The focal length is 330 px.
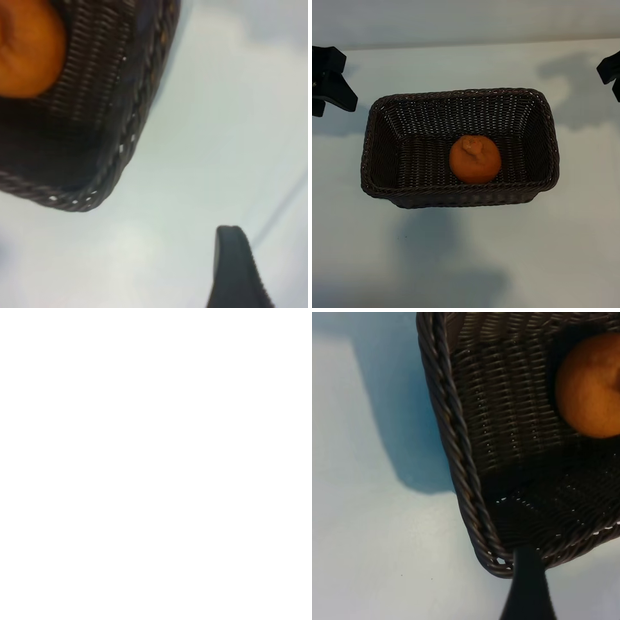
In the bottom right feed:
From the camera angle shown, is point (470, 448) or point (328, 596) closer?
point (470, 448)

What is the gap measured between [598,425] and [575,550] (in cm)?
11.2

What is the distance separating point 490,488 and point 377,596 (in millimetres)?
149

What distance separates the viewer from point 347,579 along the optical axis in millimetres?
308

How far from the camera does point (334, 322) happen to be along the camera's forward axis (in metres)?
0.255

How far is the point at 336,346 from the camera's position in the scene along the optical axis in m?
0.259

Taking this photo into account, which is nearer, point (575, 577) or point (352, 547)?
point (352, 547)

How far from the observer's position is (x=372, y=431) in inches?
11.22

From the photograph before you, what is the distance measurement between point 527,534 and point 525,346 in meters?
0.166

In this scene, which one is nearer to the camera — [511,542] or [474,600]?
[511,542]

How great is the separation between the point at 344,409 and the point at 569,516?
20.5 cm

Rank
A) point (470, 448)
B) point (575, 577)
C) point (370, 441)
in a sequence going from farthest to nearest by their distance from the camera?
point (575, 577) > point (370, 441) > point (470, 448)

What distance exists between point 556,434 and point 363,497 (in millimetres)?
194

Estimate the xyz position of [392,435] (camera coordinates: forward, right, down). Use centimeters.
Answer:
(29.3, -6.5, -2.7)

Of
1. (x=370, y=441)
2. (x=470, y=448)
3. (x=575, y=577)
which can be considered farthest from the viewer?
(x=575, y=577)

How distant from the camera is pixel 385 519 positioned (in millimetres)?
309

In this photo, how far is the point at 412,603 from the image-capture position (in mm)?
338

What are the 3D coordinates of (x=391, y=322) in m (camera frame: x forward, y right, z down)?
(0.270, -0.061, -0.117)

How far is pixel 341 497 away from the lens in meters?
0.289

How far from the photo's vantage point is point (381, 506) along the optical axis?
30.4 centimetres

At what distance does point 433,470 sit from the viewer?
31.5 centimetres

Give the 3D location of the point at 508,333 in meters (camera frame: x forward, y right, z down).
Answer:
(0.285, 0.037, -0.116)

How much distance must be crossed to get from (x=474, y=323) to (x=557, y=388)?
10.2cm
